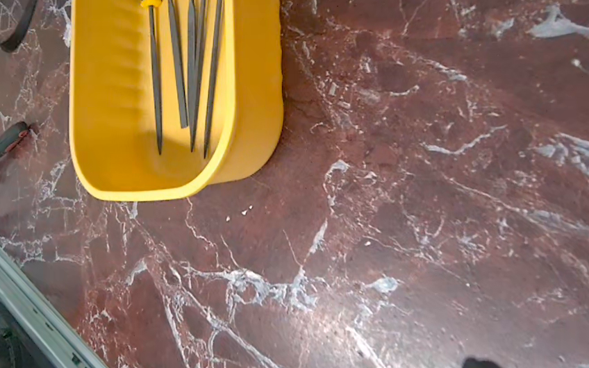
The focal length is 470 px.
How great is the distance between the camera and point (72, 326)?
43.9cm

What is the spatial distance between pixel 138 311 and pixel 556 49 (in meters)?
0.331

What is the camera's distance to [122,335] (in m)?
0.396

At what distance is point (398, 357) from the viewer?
26.5cm

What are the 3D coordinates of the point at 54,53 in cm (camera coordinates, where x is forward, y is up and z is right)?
(47.0, 13.4, -26.5)

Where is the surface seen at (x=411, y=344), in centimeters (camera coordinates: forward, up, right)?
(26.0, -7.4, 5.6)

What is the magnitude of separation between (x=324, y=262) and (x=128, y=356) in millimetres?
206

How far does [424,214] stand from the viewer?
25.5cm

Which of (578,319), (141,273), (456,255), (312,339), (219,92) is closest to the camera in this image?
(578,319)

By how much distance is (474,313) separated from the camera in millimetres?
243

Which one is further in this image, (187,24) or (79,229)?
(79,229)

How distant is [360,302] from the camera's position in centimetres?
27.6

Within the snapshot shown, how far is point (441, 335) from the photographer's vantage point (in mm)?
252

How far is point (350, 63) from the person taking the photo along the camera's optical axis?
0.903ft

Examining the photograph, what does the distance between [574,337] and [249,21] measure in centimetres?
20.3

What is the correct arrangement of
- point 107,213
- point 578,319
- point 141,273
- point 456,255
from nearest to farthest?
1. point 578,319
2. point 456,255
3. point 141,273
4. point 107,213

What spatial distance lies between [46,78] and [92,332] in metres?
0.256

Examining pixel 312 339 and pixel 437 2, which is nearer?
pixel 437 2

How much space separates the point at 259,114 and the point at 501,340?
15.3 cm

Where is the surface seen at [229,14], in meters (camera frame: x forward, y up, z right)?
(0.239, 0.085, -0.036)

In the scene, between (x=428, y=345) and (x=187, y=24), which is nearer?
(x=428, y=345)

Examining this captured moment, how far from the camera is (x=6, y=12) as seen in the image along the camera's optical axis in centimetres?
54.4

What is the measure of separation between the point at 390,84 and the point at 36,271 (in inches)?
16.41
